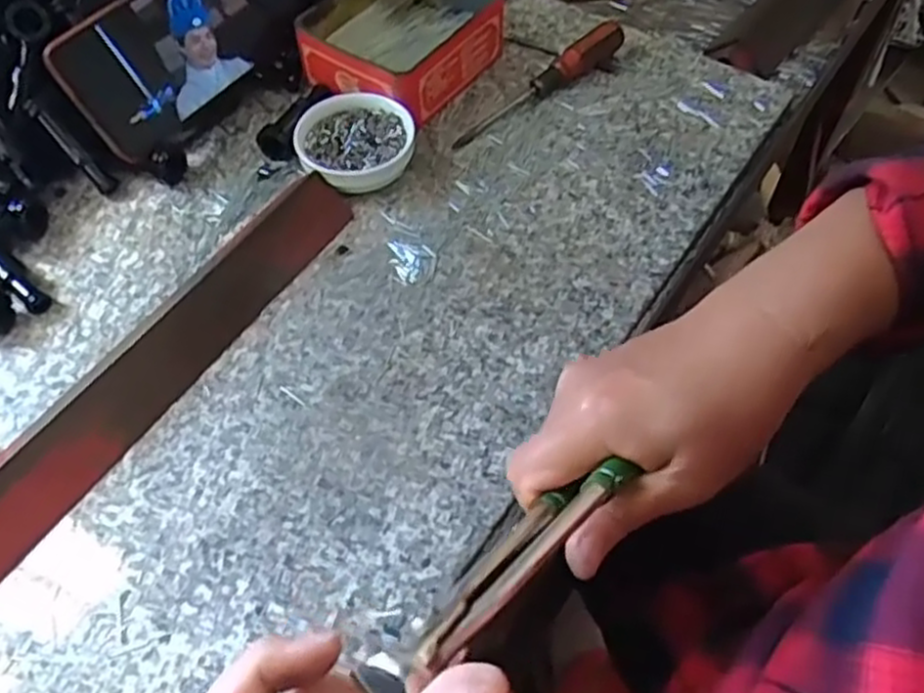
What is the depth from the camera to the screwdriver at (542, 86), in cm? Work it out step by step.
Edge pixels: (452, 150), (623, 28)
Actual span across the line of sight ≈ 14.1 cm
Span in the image = √((623 - 452)² + (150 - 28)²) = 210 px
Focal length ≈ 750 px
Distance from the camera = focal length · actual span / span in the image = 750 · 14.1 / 210 = 50.4 cm
